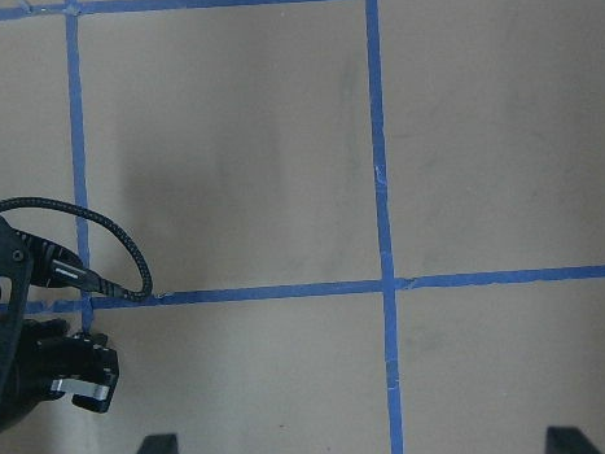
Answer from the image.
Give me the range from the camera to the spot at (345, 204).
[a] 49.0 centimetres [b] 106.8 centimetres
a
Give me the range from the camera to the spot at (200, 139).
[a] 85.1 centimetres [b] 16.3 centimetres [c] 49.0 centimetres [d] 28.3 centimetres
c
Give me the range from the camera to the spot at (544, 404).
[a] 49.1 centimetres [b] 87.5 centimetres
a
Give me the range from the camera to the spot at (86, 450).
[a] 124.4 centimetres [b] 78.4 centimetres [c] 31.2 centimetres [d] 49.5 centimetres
d
